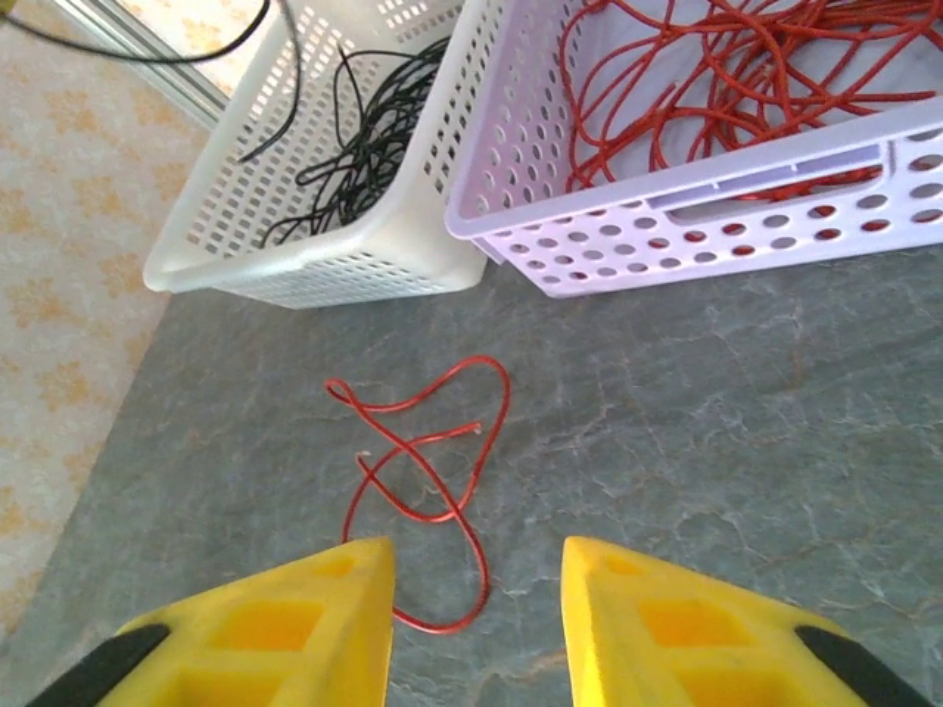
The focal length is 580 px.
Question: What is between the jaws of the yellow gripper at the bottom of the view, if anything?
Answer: Nothing.

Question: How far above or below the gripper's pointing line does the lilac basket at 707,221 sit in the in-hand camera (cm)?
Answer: 2.2 centimeters up

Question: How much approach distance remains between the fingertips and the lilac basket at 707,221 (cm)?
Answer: About 14.4 centimeters

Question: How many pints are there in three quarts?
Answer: There are six pints in three quarts.

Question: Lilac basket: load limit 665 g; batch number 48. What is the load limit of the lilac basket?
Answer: The load limit of the lilac basket is 665 g.

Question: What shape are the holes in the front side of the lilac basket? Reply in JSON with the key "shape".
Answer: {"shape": "round"}

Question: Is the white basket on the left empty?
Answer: No, it isn't.

